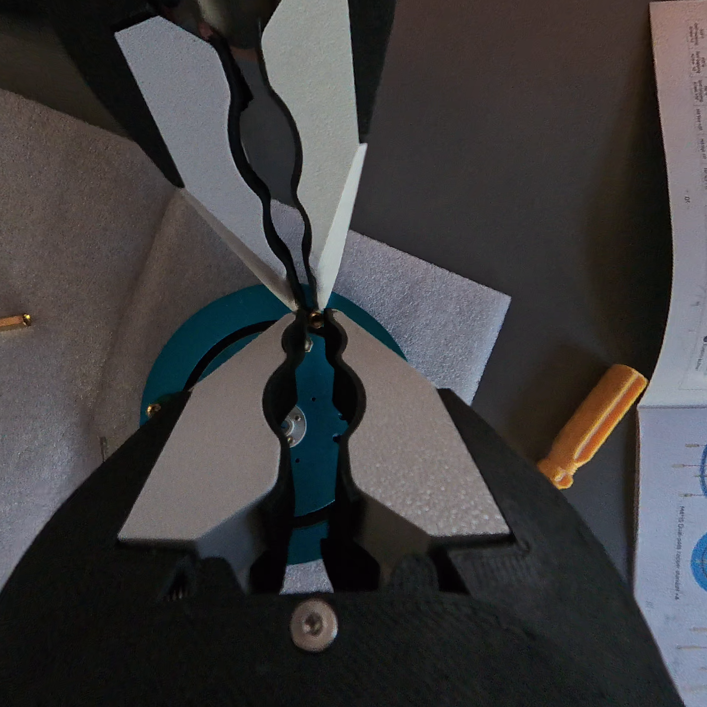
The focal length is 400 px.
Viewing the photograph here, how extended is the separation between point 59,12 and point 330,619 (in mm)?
149

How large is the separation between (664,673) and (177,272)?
195mm

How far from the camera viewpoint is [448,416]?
91 mm

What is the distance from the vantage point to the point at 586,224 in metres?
0.21

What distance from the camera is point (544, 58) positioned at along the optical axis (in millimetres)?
205

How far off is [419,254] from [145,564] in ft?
0.58

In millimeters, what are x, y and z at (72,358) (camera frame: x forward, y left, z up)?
(176, 134, -2)

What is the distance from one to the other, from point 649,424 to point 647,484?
0.03m

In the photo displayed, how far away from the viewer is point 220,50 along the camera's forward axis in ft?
0.34

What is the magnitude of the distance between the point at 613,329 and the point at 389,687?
22.0 cm

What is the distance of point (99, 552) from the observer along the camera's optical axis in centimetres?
5.9

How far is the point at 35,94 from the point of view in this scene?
0.17 meters

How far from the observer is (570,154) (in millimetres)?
210

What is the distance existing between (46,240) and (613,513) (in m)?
0.32

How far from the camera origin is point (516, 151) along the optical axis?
0.675 ft

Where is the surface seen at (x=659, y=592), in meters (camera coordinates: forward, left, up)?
(0.227, -0.160, -0.127)

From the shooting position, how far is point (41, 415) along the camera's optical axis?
0.572ft

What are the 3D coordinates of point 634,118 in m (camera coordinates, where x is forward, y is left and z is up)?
(0.213, -0.140, 0.119)
